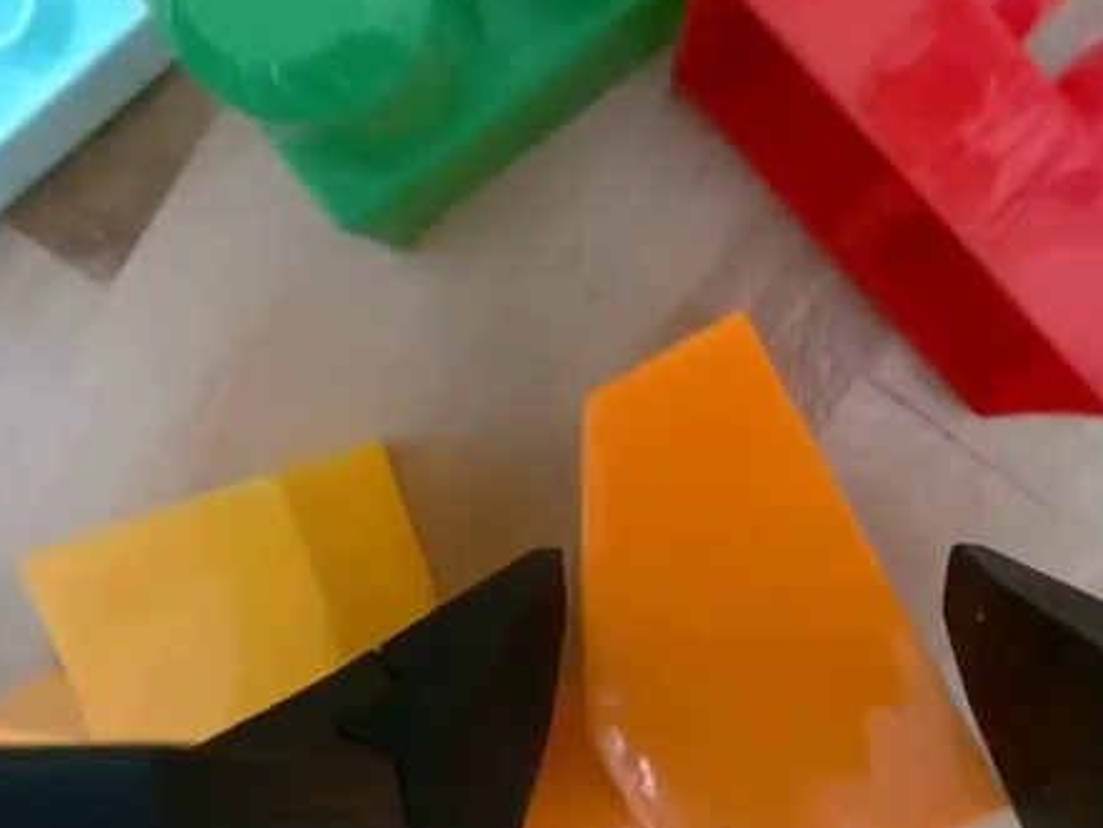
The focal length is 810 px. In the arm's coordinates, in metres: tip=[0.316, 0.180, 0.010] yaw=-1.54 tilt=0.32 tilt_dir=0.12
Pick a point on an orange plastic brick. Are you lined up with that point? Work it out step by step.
Orange plastic brick: pixel (731, 609)
Spot straight below the gripper: (752, 579)
Gap right in the image ≈ -0.004 m
Gap up in the image ≈ 0.002 m
Image right, in the arm's axes = (cos(yaw), sin(yaw)) = (cos(-1.54), sin(-1.54)) = (0.031, -1.000)
Image up, in the arm's axes = (-sin(yaw), cos(yaw)) = (1.000, 0.031)
Move = gap right · image right + gap up · image up = -0.004 · (0.031, -1.000) + 0.002 · (1.000, 0.031) = (0.002, 0.004) m
Goal = tip + move = (0.316, 0.180) + (0.002, 0.004) = (0.318, 0.184) m
Length of the move = √(0.002² + 0.004²) = 0.004 m
Lined up (within 0.02 m)? 0.004 < 0.02, so yes
